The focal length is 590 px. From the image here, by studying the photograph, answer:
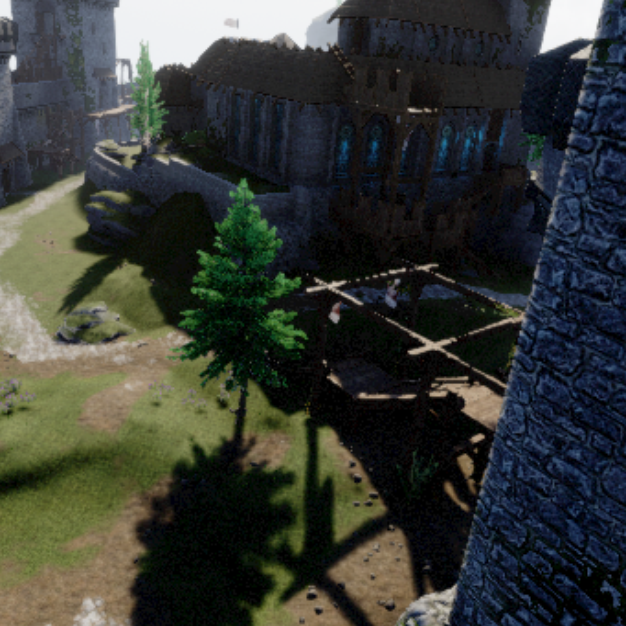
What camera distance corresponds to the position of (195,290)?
2369 cm

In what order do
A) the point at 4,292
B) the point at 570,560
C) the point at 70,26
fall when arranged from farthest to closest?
1. the point at 70,26
2. the point at 4,292
3. the point at 570,560

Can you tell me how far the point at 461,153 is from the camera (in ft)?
166

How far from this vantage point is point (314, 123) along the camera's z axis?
4021 centimetres

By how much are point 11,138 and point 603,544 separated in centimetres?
6865

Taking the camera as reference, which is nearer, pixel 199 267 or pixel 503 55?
pixel 199 267

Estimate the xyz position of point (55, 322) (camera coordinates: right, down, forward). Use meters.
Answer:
(-16.22, 0.48, 36.86)

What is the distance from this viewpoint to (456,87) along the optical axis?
47.7 meters

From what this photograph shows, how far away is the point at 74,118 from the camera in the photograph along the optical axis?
243 feet

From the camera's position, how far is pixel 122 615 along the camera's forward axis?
61.4ft

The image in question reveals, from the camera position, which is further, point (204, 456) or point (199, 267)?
point (199, 267)

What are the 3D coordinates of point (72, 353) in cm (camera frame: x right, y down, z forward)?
(-1379, 222, 3359)

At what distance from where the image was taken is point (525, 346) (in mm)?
9948

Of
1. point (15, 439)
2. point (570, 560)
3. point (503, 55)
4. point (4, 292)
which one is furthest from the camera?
point (503, 55)

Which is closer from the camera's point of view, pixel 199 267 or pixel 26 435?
pixel 26 435

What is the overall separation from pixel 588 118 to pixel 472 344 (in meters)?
30.6

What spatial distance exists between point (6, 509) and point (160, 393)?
27.2ft

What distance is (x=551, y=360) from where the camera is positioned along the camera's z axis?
31.2ft

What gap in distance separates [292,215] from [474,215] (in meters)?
16.4

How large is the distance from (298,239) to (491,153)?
915 inches

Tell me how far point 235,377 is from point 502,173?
34193 mm

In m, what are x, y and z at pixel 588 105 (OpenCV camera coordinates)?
(3.93, -2.99, 8.33)

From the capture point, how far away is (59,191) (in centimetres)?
6429
